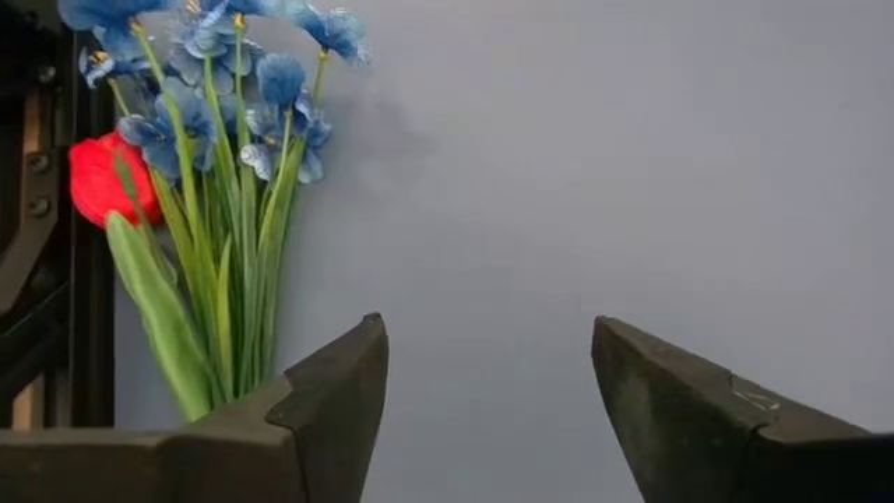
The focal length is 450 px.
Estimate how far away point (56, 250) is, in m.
0.193
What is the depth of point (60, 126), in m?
0.200
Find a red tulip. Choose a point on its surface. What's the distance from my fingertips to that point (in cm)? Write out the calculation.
Where the fingertips would meet: at (493, 335), depth ≈ 11.0 cm
Red tulip: at (106, 176), depth ≈ 18.3 cm
Ahead = object depth − fingertip depth = 18.3 − 11.0 = 7.3 cm
Right of the fingertips ≈ -15.1 cm
Down from the fingertips ≈ -5.1 cm
Total distance = √(ahead² + right² + down²) = √(7.3² + (-15.1)² + (-5.1)²) = 17.5 cm
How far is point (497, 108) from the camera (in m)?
0.191
